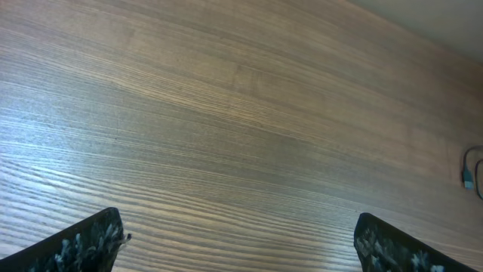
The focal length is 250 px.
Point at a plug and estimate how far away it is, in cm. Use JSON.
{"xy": [466, 177], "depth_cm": 50.4}
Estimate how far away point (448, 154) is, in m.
0.51
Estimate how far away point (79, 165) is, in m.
0.28
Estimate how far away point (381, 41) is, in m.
0.56
